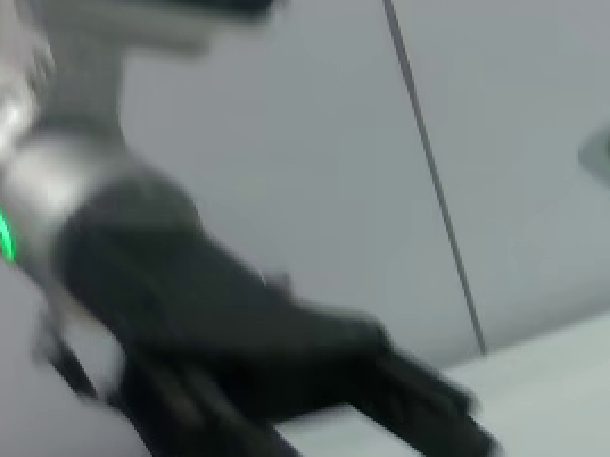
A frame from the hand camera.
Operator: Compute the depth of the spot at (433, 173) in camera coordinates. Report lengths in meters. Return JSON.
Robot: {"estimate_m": 0.774}
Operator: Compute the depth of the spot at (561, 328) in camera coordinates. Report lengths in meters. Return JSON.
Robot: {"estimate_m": 0.812}
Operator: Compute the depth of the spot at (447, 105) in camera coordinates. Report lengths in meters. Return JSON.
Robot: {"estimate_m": 0.763}
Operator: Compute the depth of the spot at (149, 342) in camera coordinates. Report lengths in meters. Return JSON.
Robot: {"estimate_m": 0.457}
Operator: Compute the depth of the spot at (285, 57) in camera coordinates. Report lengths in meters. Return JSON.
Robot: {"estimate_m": 0.745}
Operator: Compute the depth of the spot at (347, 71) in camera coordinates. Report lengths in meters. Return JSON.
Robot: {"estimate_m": 0.751}
